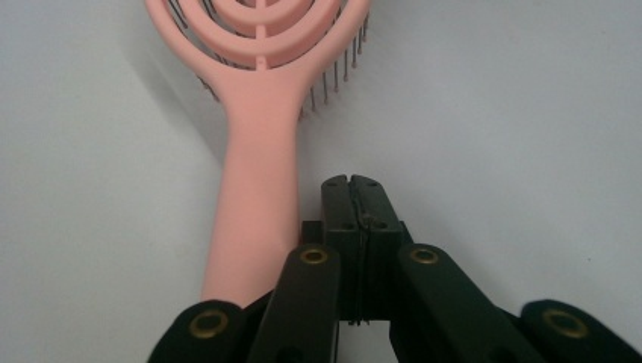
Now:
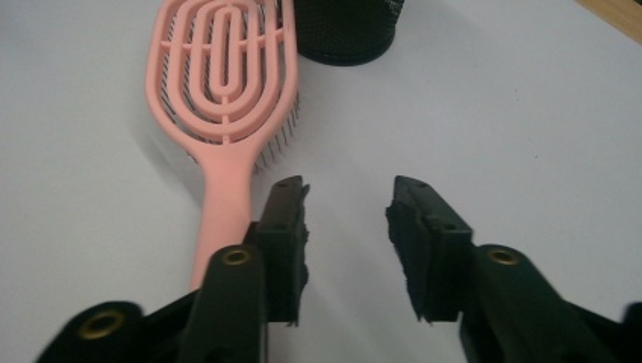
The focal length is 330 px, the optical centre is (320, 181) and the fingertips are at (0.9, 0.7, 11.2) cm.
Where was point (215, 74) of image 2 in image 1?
out of view
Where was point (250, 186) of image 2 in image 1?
[295, 138]
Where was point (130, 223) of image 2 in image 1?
[125, 180]
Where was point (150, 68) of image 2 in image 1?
out of view
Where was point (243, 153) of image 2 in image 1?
[287, 86]
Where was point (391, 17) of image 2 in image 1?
out of view
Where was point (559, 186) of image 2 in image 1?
out of view
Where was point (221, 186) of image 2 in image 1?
[253, 136]
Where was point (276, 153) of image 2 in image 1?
[330, 91]
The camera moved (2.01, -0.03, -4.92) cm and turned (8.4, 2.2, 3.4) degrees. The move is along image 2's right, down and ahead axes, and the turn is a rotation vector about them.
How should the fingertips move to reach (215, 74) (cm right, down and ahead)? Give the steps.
Match in image 1: out of view, so can't triangulate
Depth ≈ 15.8 cm
Right of the camera = (x − centre x) × depth ÷ focal length = (215 − 320) × 15.8 ÷ 330 = -5.0 cm
Down from the camera = (y − centre y) × depth ÷ focal length = (74 − 181) × 15.8 ÷ 330 = -5.1 cm
From the fingertips = (right, down, depth) − fingertips = (-5.0, -5.1, 15.8) − (0.9, 0.7, 11.2) = (-5.9, -5.8, 4.6) cm
Would closing now pinch that exact spot? no
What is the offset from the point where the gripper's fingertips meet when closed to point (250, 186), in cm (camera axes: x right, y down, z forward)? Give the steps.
Match in image 1: (295, 138)
Lens distortion: small
Without the rotation = (295, 138) rotated by (-8.4, -2.2, -3.4) degrees = (281, 188)
Shift in x = 281 − 250 = 31 px
Pixels from centre = 281 − 320 = -39 px
Depth = (focal length × move right − pixels from centre × move ahead) ÷ shift = (330 × 2.01 − (-39) × (-4.92)) ÷ 31 = (663.3 − 191.88) ÷ 31 = 471.42 ÷ 31 = 15.2 cm
Right of the camera = (x − centre x) × depth ÷ focal length = (250 − 320) × 15.2 ÷ 330 = -3.2 cm
Down from the camera = (y − centre y) × depth ÷ focal length = (186 − 181) × 15.2 ÷ 330 = 0.2 cm
From the fingertips = (right, down, depth) − fingertips = (-3.2, 0.2, 15.2) − (0.9, 0.7, 11.2) = (-4.1, -0.5, 4.0) cm
Would closing now pinch that exact spot? no
